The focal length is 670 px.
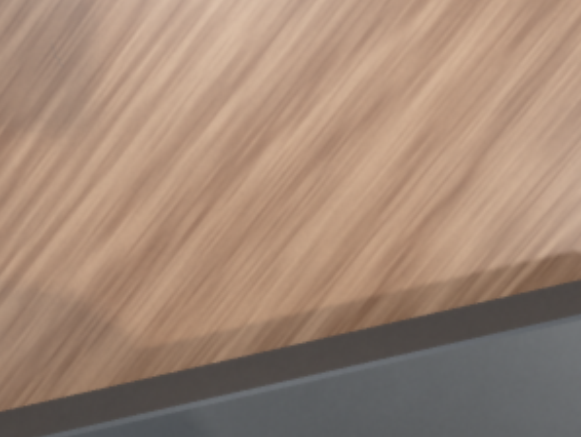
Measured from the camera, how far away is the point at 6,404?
151mm

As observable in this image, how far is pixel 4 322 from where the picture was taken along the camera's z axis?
149 millimetres

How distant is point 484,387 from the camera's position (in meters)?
0.108

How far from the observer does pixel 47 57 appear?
14.3cm

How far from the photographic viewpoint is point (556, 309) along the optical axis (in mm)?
113
